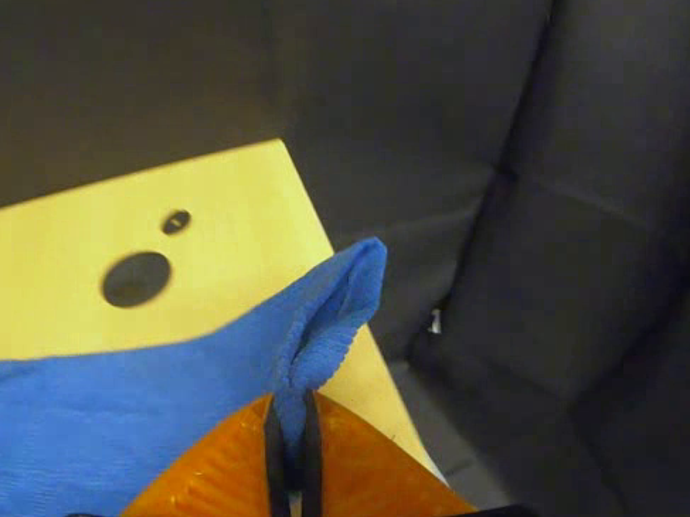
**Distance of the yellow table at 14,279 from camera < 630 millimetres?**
Yep.

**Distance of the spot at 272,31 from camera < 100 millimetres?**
Nope.

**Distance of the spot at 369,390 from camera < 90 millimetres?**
Nope.

